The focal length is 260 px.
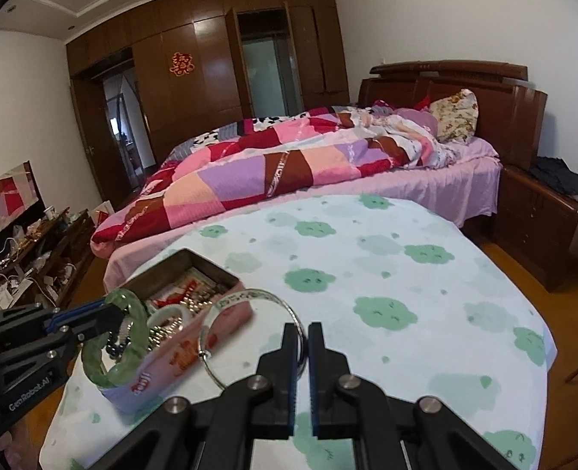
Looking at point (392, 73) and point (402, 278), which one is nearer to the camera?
point (402, 278)

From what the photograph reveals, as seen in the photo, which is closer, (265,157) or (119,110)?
(265,157)

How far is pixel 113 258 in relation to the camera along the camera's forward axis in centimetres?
84.4

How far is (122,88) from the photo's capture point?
3.222 meters

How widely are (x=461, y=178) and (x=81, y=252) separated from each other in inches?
106.01

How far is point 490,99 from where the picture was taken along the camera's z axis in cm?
103.8

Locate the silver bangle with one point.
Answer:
(247, 336)

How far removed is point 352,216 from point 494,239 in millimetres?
1281

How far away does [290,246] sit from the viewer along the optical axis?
1.319ft

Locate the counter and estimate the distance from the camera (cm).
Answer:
[393, 271], 31.1 cm

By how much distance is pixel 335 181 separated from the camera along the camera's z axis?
99.7 centimetres

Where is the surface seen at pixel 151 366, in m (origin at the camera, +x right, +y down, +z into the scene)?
(-0.132, 0.119, 0.201)

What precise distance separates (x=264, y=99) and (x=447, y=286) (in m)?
4.029

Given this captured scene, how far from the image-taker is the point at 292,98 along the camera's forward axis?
3324mm

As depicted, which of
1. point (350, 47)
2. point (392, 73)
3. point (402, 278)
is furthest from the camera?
point (350, 47)

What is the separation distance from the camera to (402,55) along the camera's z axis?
1897 mm

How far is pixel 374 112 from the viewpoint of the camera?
1.840 metres

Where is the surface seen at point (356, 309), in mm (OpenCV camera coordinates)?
(74, 81, 273)

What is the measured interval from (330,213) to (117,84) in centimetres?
455.8
